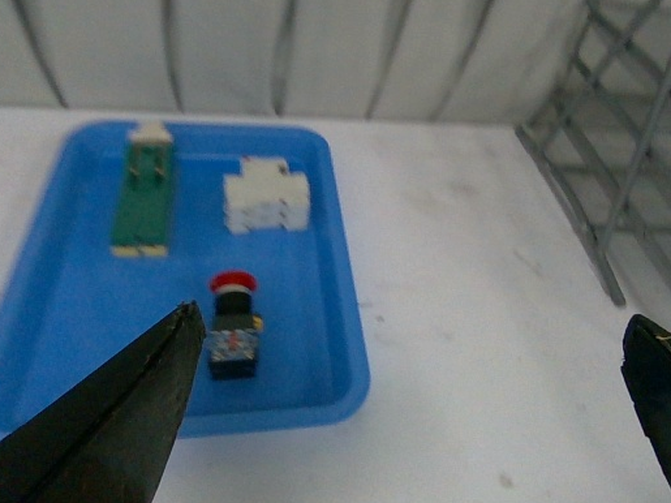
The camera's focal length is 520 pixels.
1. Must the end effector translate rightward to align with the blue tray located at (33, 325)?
No.
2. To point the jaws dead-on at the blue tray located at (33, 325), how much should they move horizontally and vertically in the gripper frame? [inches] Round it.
Left by 10in and down by 8in.
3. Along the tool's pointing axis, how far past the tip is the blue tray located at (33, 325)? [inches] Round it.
8in.
